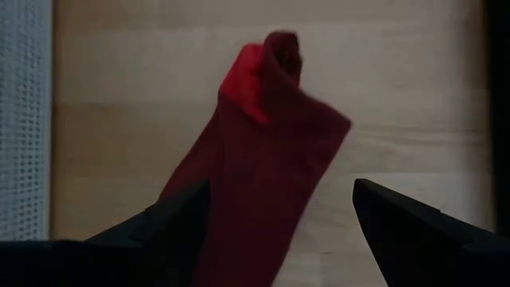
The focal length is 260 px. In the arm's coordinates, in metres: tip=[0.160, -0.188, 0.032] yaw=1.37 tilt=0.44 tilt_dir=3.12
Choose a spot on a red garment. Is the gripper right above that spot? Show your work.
Red garment: pixel (267, 172)
Spot straight below the gripper: (282, 183)
Error right in the picture ≈ -0.008 m
Error up in the picture ≈ 0.006 m
Picture right, in the arm's axes = (cos(yaw), sin(yaw)) = (cos(1.37), sin(1.37)) = (0.199, 0.980)
Picture up, in the arm's axes = (-sin(yaw), cos(yaw)) = (-0.980, 0.199)
Move = error right * picture right + error up * picture up = -0.008 * (0.199, 0.980) + 0.006 * (-0.980, 0.199) = (-0.007, -0.007) m
Target = tip + move = (0.160, -0.188) + (-0.007, -0.007) = (0.153, -0.195) m
Length of the move = sqrt((-0.007)^2 + (-0.007)^2) = 0.010 m
Lined up (within 0.02 m)? 0.010 < 0.02, so yes
